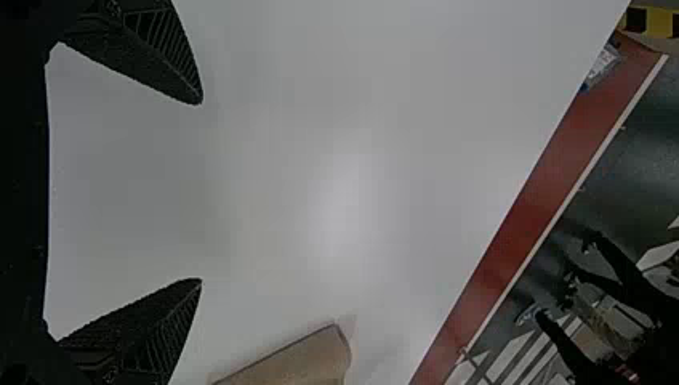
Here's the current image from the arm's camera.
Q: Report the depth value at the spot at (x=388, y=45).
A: It's roughly 0.26 m from the lens.
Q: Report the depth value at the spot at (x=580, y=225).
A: It's roughly 3.10 m from the lens.
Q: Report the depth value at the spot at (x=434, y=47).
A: It's roughly 0.28 m from the lens.
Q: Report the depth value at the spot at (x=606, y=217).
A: It's roughly 3.32 m from the lens.
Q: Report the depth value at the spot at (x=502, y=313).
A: It's roughly 3.29 m from the lens.
